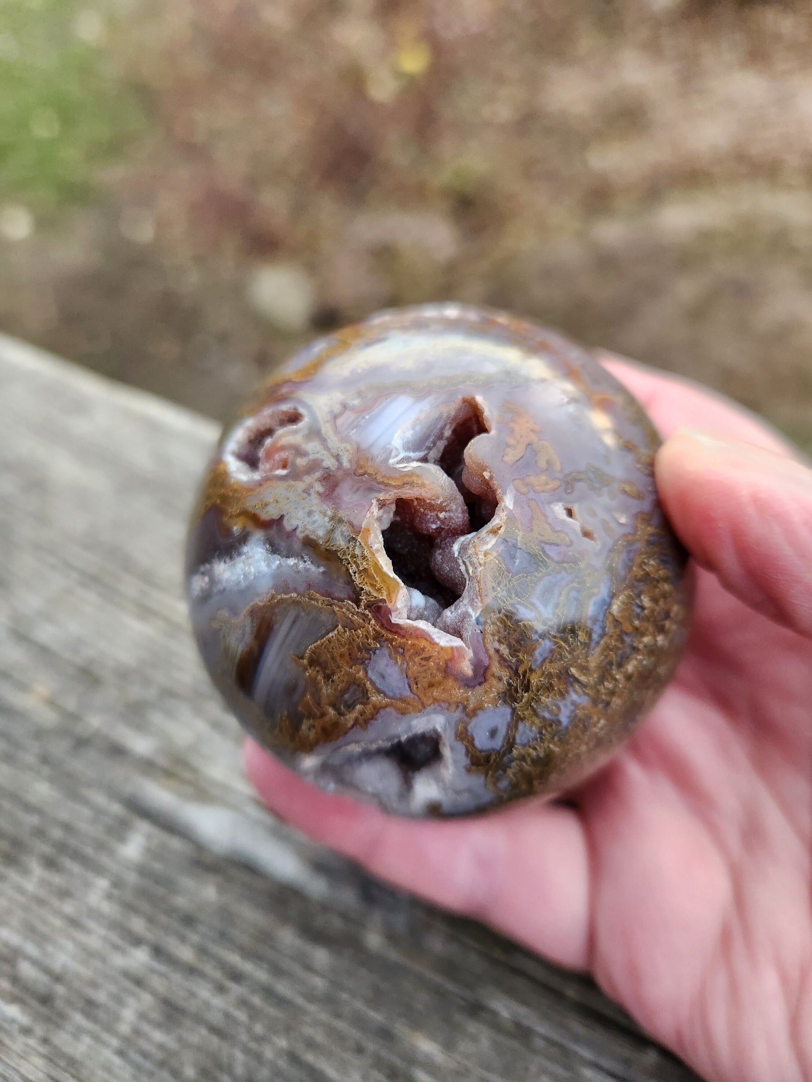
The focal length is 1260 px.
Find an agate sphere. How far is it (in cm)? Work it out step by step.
Location: (439, 564)
Opposite edges: (421, 308), (456, 810)
Apparent size = √((456 − 421)² + (810 − 308)²) = 503 px
Real size ≈ 7.4 cm
Depth = focal length × real size / apparent size = 1260 × 7.4 / 503 = 18.5 cm
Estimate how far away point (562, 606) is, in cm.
18.2
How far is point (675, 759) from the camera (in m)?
0.23
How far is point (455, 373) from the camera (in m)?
0.19
